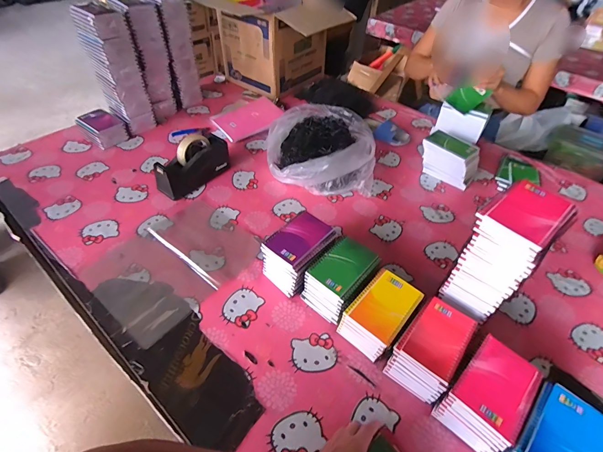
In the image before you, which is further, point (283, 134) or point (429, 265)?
point (283, 134)

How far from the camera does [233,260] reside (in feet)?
2.51

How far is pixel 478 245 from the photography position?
0.52 metres

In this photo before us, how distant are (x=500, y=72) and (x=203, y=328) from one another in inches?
44.30

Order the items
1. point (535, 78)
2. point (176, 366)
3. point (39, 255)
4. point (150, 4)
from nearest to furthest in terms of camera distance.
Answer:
point (176, 366), point (39, 255), point (150, 4), point (535, 78)

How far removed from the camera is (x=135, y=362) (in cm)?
59.9

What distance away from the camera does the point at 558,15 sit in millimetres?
1051

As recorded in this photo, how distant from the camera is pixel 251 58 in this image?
1.33 meters

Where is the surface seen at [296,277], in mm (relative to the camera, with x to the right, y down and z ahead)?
(-10, 101, 647)

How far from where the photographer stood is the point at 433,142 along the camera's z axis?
3.290ft

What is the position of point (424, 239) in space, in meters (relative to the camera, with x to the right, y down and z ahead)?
(0.312, 0.034, 0.841)

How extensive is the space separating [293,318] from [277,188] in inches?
15.95

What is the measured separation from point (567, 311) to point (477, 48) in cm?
88.4

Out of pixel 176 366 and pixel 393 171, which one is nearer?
pixel 176 366

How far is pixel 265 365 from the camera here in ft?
2.00

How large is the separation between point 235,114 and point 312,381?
965 mm

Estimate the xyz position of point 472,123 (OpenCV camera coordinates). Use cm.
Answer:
(52.1, -31.5, 101.2)

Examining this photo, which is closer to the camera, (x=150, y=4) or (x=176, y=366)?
(x=176, y=366)

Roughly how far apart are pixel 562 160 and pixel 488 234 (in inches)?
79.25

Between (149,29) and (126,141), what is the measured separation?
35.3cm

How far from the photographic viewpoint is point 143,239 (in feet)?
2.65

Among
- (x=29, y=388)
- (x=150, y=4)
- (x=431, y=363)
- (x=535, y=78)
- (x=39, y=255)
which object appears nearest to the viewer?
(x=431, y=363)

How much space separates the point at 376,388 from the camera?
0.59 meters
